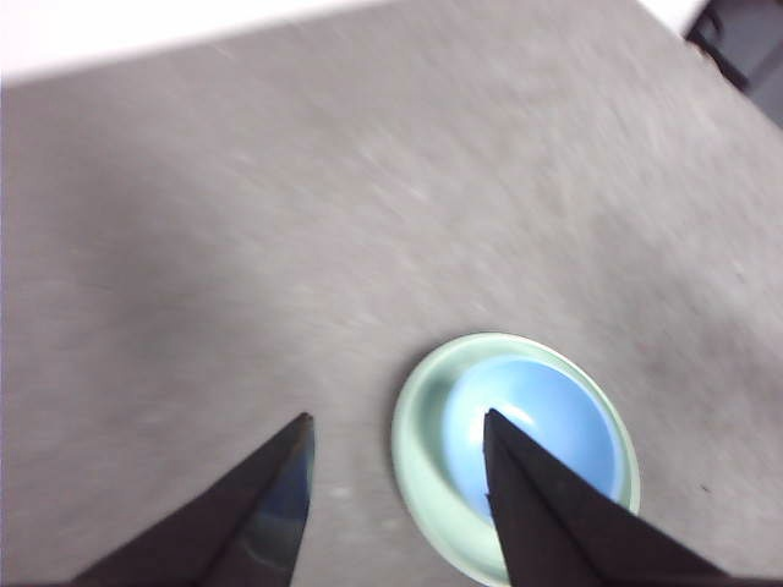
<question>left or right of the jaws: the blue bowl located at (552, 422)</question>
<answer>right</answer>
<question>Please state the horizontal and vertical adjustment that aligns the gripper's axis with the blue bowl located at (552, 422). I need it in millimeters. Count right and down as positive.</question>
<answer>[124, 189]</answer>
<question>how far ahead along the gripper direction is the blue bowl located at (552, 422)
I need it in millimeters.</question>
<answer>288</answer>
